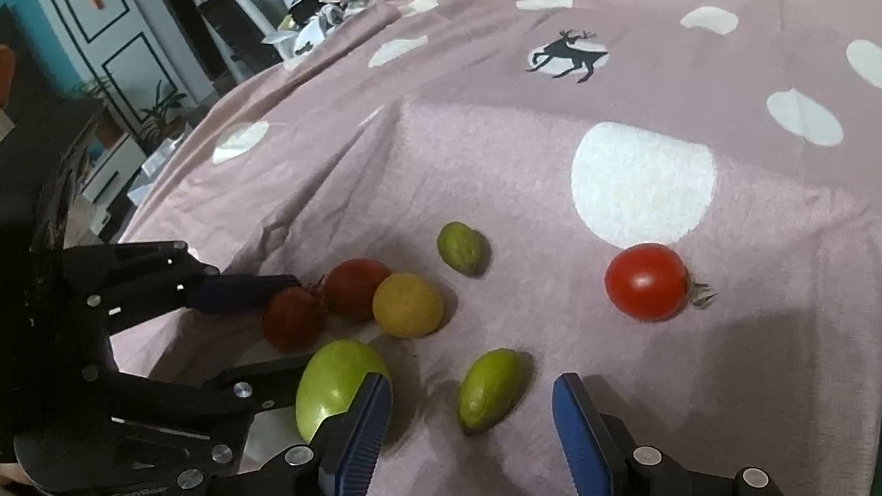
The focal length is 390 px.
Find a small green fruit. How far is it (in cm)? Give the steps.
Pixel: (488, 389)
Endpoints: (464, 432), (515, 351)
Apparent size = √((515 - 464)² + (432 - 351)²) = 96 px
True size ≈ 3.3 cm
Distance = focal length × true size / apparent size = 390 × 3.3 / 96 = 13.4 cm
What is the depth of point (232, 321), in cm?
16.8
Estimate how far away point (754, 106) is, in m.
0.197
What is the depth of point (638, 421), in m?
0.115
